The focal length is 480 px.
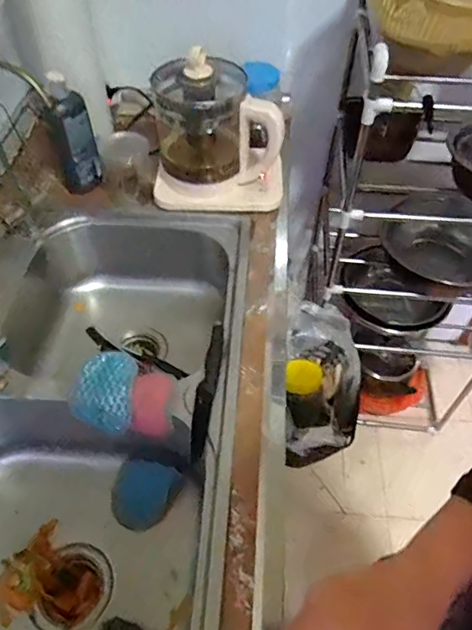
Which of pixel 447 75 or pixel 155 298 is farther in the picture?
pixel 155 298

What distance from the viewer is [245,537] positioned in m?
0.52

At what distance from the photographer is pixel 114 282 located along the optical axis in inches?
36.00

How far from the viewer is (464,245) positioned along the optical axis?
39.74 inches

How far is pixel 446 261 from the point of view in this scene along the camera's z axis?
1.05m

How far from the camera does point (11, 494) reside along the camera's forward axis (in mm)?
700

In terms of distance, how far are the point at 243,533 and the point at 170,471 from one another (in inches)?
8.85

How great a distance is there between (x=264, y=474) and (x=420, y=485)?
441 millimetres

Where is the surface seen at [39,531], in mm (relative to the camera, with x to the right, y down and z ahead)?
(-285, 313, 692)

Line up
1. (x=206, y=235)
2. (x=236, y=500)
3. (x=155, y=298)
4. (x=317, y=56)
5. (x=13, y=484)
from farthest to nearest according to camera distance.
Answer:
(x=317, y=56) > (x=155, y=298) > (x=206, y=235) > (x=13, y=484) > (x=236, y=500)

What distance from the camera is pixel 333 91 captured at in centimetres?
110.5

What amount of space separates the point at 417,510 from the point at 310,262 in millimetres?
734

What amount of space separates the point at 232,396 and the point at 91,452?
10.28 inches

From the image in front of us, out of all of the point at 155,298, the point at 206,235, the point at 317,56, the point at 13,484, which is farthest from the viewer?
the point at 317,56

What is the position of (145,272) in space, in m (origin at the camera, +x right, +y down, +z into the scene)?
(-0.172, -0.081, 0.913)

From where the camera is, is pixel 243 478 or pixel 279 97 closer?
pixel 243 478

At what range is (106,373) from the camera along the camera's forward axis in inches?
25.61

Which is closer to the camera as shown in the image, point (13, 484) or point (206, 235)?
point (13, 484)

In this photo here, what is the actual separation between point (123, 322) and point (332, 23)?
0.72 meters

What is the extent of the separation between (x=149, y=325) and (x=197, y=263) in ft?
0.54

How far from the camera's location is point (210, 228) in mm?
847

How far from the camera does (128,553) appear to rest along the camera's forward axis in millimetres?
684

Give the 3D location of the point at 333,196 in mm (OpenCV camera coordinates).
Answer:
(228, -279, 1124)
